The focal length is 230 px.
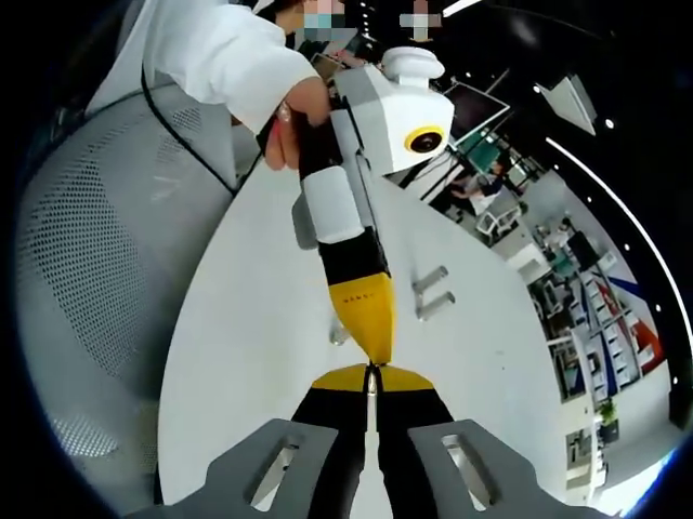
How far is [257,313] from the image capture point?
0.215 metres

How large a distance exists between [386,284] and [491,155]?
190.8cm

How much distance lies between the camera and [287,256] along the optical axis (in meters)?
0.276

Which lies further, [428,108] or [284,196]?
[284,196]

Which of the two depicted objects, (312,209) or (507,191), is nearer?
(312,209)

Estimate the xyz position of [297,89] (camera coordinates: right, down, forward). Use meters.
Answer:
(-0.038, -0.107, 0.107)

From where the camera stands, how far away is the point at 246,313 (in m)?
0.208

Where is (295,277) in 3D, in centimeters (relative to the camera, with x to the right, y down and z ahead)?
(-7.7, 1.5, 26.6)

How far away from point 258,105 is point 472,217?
250.1 centimetres

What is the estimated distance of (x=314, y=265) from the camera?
293 mm

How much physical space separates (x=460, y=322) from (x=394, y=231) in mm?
222

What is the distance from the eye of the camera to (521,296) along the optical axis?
769 mm

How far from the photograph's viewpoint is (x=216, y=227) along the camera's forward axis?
0.262 metres

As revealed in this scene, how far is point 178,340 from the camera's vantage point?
0.151 metres

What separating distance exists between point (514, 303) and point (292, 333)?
2.505 feet

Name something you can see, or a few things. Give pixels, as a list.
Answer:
- cotter pin (370, 378)

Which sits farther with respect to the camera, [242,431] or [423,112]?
[242,431]

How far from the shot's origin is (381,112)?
0.333 feet
